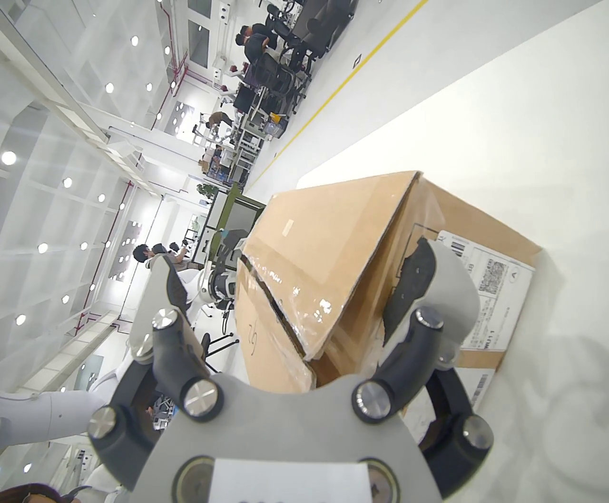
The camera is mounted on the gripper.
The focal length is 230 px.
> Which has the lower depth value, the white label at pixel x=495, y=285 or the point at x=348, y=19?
the white label at pixel x=495, y=285
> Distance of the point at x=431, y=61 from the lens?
128.5 centimetres
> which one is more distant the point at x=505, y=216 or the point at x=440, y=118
the point at x=440, y=118
